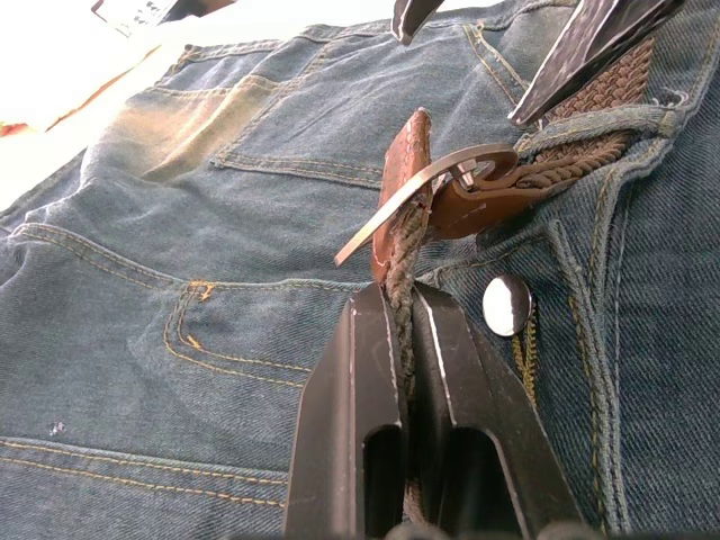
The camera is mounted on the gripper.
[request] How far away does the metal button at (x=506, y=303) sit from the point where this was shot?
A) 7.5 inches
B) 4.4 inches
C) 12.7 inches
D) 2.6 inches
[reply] B)
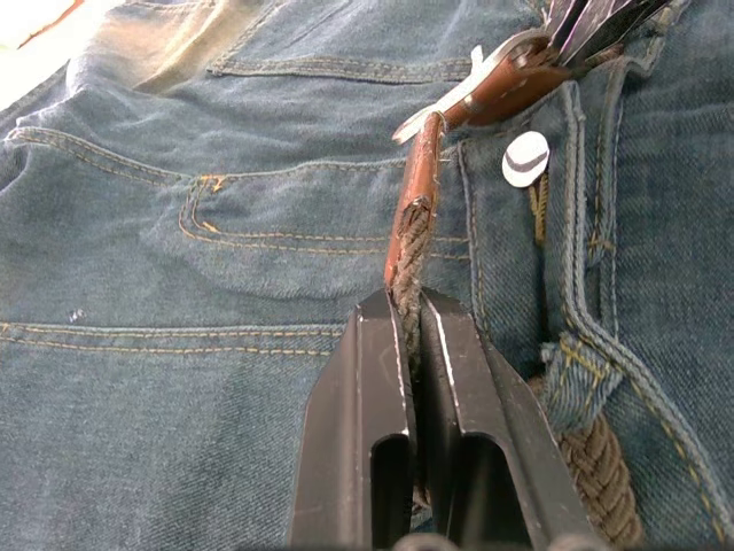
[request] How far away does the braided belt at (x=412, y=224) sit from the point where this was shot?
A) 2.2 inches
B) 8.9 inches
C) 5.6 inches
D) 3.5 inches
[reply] D)
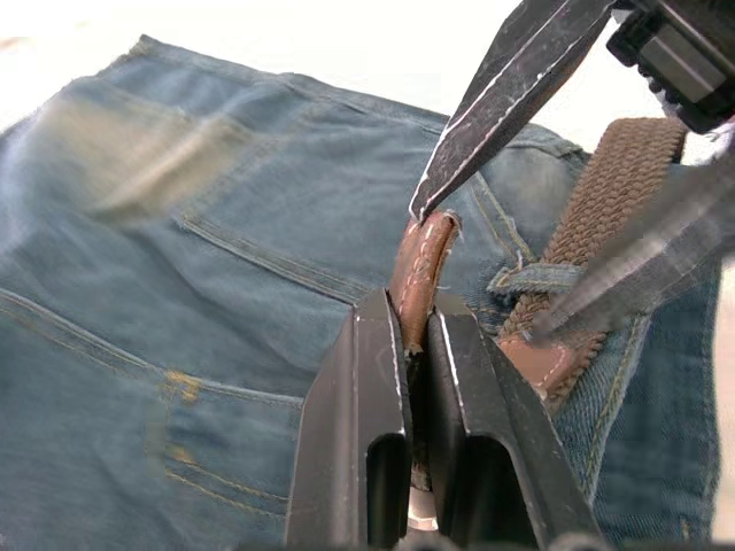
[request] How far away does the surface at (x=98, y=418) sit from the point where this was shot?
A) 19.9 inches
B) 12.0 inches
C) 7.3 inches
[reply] C)
